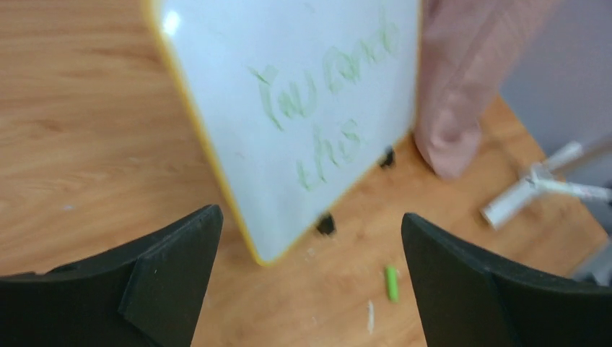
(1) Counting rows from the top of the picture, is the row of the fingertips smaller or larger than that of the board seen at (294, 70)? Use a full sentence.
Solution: The row number is larger for the fingertips.
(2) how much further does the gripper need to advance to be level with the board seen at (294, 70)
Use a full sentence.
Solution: The remaining forward travel before the fingers are even with the board seen at (294, 70) is 6.8 inches.
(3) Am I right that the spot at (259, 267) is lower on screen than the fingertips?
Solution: Yes.
